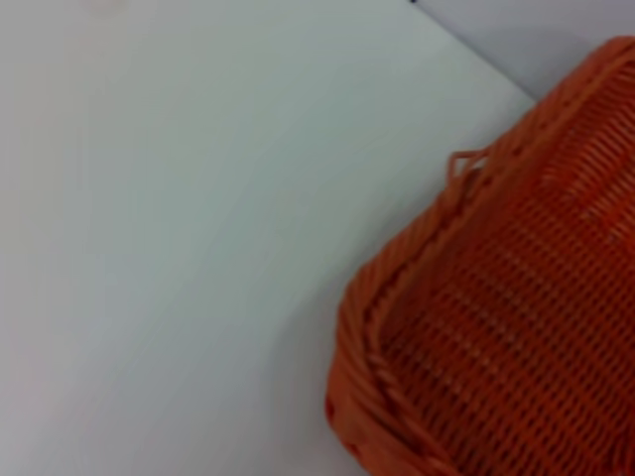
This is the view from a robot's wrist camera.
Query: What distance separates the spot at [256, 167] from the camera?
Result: 31.3 centimetres
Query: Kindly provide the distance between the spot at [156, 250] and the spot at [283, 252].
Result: 6.1 centimetres
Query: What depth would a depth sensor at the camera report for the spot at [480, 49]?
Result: 43.3 centimetres
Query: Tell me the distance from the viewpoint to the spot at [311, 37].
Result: 37.4 centimetres
